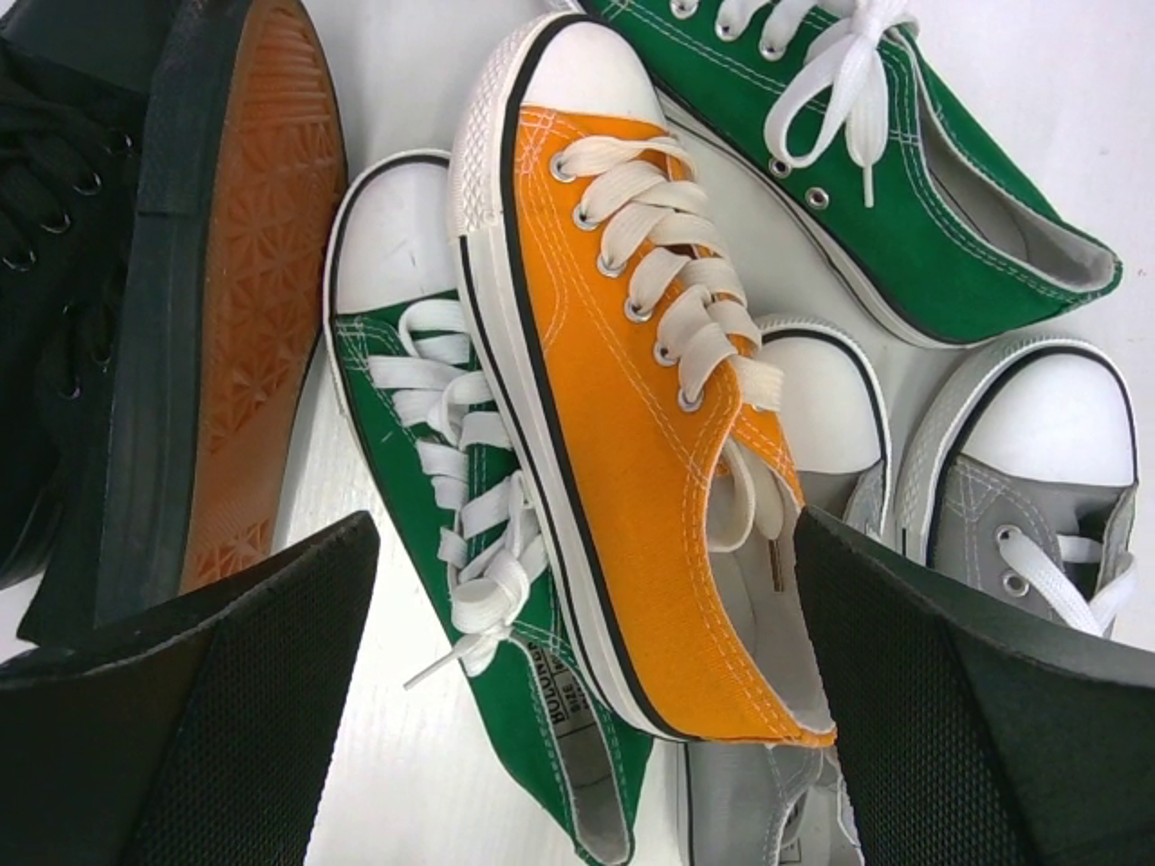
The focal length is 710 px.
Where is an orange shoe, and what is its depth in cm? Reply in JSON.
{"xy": [616, 332], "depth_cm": 21.4}
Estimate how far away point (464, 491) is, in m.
0.233
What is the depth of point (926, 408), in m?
0.299
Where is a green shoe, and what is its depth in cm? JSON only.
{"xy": [960, 257], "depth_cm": 23.7}
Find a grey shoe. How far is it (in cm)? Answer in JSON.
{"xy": [755, 803], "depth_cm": 26.1}
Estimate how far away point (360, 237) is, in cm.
24.8
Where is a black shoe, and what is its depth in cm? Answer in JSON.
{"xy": [170, 497], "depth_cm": 21.5}
